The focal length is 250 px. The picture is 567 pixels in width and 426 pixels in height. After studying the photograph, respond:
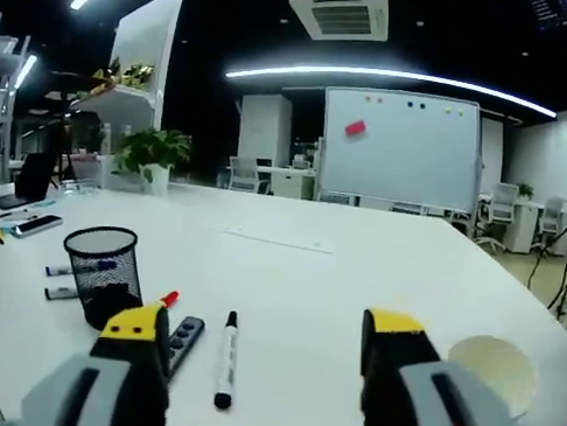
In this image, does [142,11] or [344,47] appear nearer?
[142,11]

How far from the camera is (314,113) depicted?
5913 millimetres

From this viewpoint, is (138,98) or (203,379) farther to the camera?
(138,98)

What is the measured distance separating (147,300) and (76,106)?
1789 millimetres

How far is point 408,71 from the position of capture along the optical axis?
314.1 centimetres

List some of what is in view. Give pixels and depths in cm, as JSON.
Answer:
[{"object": "large white table", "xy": [350, 263], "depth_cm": 47.3}, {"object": "plant", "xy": [154, 152], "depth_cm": 93.8}, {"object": "whiteboard", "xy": [403, 146], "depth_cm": 114.7}, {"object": "air vent", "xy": [341, 15], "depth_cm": 187.7}]

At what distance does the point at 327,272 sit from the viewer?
16.76 inches

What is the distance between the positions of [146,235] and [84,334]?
35.7 centimetres

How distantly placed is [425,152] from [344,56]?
9.493 ft

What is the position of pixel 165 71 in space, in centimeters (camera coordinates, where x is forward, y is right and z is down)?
(120.0, -72.1, -85.9)

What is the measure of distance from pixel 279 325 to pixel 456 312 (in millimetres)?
264

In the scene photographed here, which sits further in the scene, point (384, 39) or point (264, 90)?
point (264, 90)

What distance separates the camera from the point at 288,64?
3.68 meters

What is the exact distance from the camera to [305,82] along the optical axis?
482.7 cm

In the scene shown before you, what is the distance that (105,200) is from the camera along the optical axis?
801 millimetres

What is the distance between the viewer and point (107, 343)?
6.3cm

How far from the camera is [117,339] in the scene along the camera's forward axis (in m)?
0.07

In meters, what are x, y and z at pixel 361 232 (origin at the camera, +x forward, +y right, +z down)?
(0.689, 0.225, 0.059)
